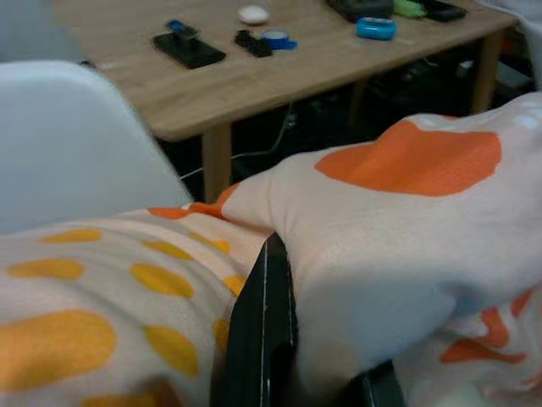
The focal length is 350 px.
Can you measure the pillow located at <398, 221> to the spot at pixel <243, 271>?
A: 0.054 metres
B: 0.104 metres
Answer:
A
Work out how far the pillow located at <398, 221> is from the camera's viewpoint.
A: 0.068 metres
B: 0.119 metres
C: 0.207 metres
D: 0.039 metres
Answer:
A
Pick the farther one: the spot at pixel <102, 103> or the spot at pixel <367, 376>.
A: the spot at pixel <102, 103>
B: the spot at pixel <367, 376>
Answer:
A
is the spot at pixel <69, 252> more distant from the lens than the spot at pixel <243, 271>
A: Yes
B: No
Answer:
B
